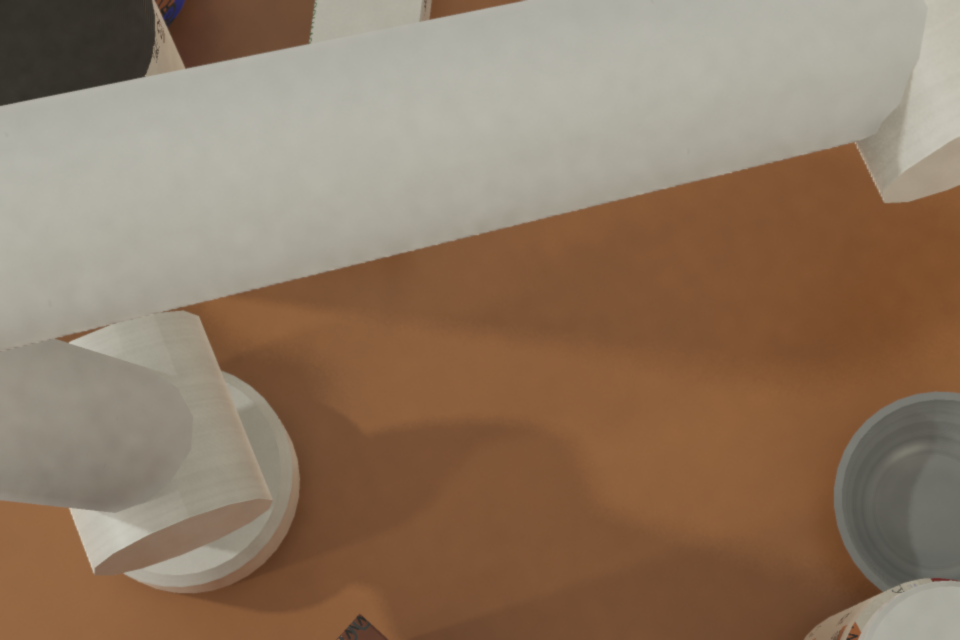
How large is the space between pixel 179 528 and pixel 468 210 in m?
0.253

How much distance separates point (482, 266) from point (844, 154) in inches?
6.09

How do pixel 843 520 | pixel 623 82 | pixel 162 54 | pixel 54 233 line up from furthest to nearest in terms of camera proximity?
pixel 843 520, pixel 162 54, pixel 623 82, pixel 54 233

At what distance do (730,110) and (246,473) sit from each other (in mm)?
266

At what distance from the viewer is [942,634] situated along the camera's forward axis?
607 millimetres

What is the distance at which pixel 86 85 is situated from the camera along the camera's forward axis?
0.601 metres

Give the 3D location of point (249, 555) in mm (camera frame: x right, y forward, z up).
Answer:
(-86, 728, -88)

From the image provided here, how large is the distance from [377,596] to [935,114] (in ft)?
1.204

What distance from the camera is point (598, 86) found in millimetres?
429

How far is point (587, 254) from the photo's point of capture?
0.786 metres

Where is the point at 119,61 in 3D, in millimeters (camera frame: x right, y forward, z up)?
(-113, 611, 81)

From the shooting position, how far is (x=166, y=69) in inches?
26.24

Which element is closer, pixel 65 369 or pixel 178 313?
pixel 65 369

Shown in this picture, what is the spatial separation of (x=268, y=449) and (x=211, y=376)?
0.264 feet

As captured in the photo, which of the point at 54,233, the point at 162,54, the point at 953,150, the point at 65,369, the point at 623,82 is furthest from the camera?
the point at 162,54

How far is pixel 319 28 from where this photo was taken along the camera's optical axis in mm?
769

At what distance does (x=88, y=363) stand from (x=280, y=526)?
18.0 centimetres

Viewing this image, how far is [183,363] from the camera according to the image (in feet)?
2.138

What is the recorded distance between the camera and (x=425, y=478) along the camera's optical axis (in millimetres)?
766

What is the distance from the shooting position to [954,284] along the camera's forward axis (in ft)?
2.563

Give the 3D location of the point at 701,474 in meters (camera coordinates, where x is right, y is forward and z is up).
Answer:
(0.087, 0.765, -0.061)

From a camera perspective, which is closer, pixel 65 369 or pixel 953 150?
pixel 953 150

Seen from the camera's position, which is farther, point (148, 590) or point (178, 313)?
point (148, 590)
